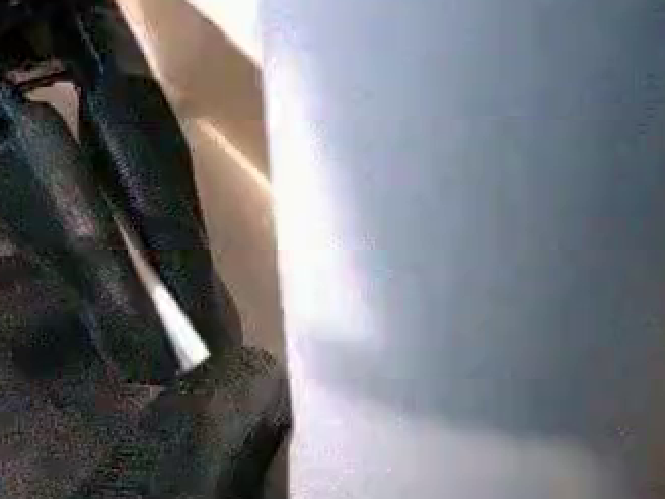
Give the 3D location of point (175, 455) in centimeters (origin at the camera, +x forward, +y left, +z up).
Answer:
(7.8, 1.5, -2.0)

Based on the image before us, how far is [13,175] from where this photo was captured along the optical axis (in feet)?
0.56

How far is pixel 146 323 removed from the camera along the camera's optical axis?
0.17 meters

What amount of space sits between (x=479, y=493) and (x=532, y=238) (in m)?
0.02

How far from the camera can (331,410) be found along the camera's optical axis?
6.3cm

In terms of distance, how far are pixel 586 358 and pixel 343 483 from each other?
25mm

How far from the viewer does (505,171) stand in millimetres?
45

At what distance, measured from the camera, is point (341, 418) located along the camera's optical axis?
6.2 centimetres

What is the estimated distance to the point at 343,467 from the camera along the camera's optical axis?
64 millimetres

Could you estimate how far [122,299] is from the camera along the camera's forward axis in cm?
17.2

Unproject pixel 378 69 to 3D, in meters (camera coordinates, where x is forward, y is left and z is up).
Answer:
(0.046, -0.003, 0.010)

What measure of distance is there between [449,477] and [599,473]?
0.01 meters

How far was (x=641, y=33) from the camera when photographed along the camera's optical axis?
0.04 m

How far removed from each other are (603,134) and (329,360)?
2.7 cm
